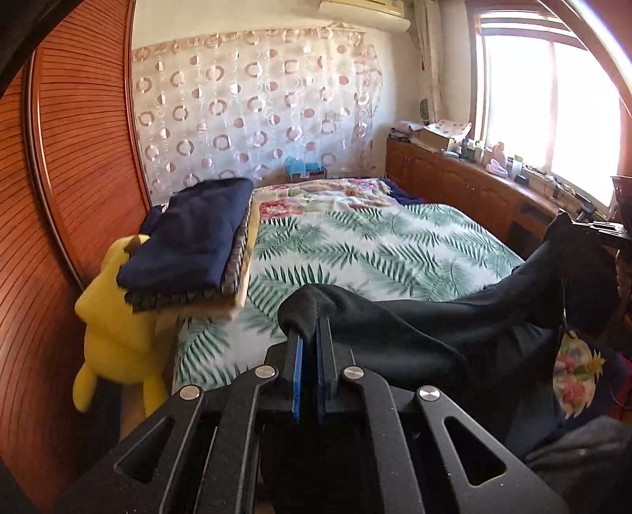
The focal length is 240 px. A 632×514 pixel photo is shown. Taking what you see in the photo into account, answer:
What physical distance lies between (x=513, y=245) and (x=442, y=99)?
138.4 cm

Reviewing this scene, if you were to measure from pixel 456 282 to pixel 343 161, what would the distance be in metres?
1.92

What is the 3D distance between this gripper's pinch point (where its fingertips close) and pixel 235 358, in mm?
153

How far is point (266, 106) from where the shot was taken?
63.23 inches

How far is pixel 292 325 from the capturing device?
11.7 cm

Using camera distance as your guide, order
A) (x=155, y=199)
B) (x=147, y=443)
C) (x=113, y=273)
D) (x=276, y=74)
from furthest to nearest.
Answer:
(x=155, y=199) > (x=276, y=74) > (x=113, y=273) > (x=147, y=443)

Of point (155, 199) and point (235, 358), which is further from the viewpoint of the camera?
point (155, 199)

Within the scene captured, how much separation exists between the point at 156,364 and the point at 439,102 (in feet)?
7.89

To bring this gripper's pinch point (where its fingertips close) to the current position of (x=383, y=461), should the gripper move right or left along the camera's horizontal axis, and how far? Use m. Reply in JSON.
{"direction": "right", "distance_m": 0.017}

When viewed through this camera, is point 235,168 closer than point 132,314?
No

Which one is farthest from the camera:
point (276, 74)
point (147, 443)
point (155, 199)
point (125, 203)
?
point (155, 199)

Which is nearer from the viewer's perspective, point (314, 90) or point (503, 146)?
point (503, 146)

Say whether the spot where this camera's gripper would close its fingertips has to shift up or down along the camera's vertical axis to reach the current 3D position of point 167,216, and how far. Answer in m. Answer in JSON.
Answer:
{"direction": "up", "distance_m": 0.114}

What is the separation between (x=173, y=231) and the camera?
1.006ft

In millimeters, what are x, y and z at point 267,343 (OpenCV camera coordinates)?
(-48, 86, 263)

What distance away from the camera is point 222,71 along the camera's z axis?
131.8 centimetres

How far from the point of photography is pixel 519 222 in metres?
1.00

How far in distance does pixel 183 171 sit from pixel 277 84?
1.02 m

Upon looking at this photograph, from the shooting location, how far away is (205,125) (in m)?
1.54

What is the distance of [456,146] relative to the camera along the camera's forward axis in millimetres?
1449

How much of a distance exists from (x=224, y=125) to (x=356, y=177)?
1244 mm

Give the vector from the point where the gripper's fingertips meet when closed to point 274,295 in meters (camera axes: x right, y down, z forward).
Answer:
(-0.048, 0.005, 0.197)

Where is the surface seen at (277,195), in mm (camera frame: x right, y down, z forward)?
(-177, -379, 1272)

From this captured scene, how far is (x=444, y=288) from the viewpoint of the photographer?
1.086ft

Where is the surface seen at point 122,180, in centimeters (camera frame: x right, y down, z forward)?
(-76.3, -34.7, 73.0)

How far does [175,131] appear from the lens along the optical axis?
58.34 inches

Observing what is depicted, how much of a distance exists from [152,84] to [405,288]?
83.45 inches
